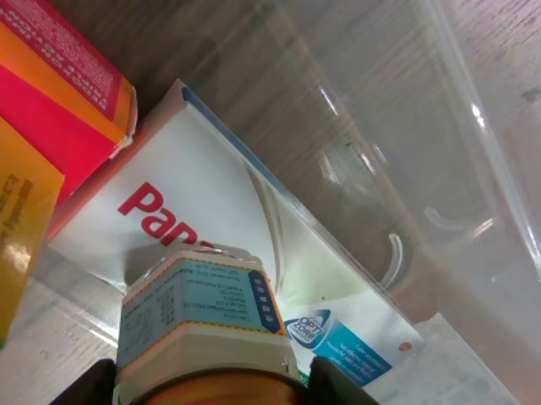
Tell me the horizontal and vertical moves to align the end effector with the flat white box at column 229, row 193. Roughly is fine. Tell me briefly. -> The offset is 0 cm to the right and 3 cm up.
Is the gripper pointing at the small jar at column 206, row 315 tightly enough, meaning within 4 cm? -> yep
